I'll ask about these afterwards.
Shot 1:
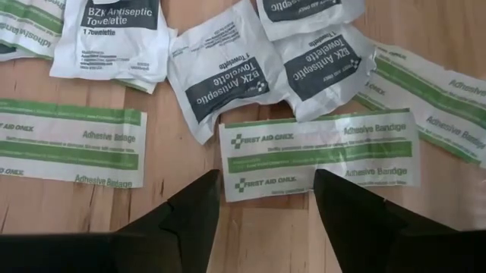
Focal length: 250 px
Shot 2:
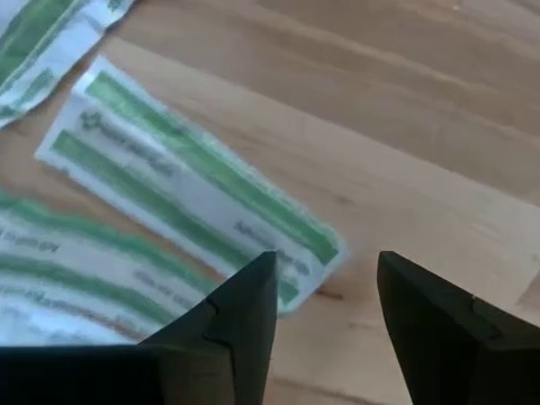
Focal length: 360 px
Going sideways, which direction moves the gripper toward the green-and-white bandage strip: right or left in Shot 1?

right

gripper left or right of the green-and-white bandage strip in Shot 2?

right

